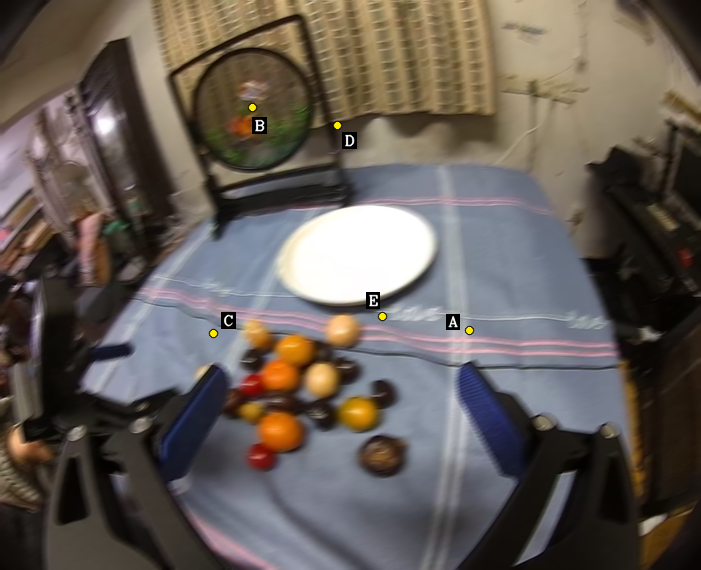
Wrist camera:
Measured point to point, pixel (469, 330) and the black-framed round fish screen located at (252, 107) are 58 centimeters apart.
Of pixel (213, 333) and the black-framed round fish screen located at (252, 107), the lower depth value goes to pixel (213, 333).
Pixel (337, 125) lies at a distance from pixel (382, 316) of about 102 centimeters.
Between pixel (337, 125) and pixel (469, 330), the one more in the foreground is pixel (469, 330).
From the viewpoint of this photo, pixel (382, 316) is 37 centimeters away.
